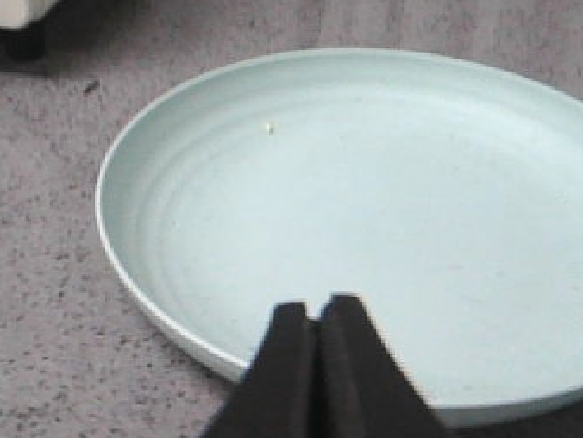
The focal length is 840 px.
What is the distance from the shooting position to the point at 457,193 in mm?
320

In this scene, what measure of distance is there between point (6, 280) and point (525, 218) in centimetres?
18.1

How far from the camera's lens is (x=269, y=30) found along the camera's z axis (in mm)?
446

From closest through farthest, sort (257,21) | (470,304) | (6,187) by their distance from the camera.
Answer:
(470,304) < (6,187) < (257,21)

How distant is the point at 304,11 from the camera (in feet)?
1.542

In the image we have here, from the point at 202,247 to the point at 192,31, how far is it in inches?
7.27

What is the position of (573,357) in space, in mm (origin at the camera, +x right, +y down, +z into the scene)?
(83, 41, 252)

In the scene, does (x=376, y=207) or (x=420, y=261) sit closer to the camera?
(x=420, y=261)

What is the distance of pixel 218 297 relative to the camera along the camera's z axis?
0.894 feet

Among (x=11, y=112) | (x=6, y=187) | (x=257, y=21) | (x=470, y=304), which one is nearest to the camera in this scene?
(x=470, y=304)

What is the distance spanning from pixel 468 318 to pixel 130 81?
203mm

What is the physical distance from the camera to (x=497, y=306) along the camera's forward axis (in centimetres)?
27.2

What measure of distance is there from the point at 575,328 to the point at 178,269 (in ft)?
0.417

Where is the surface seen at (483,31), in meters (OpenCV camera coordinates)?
(0.106, -0.103, 0.456)

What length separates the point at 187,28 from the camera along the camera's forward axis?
44.3 centimetres

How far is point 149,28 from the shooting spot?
0.441 metres

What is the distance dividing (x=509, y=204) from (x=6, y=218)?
18.3 centimetres

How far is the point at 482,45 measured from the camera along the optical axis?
441 millimetres

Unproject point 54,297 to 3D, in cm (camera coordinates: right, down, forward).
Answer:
(-7.4, 2.4, 27.4)

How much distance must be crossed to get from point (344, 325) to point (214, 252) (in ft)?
0.617

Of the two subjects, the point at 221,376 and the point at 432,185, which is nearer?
the point at 221,376

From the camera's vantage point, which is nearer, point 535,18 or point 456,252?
point 456,252

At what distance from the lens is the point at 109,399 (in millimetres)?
243
